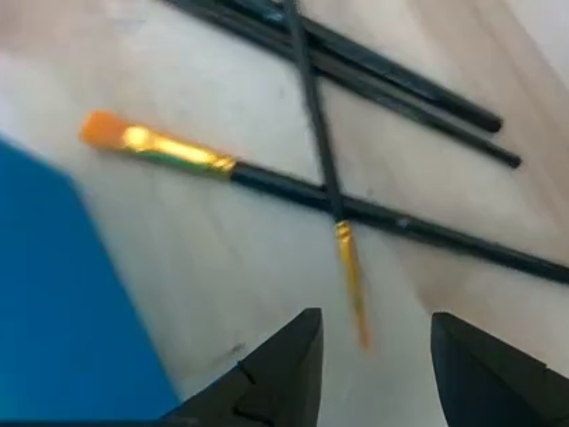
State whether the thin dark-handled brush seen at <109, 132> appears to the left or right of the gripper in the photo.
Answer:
left
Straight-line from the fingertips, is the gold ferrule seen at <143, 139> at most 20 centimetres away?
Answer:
yes
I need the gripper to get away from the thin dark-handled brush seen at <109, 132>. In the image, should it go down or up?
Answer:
down
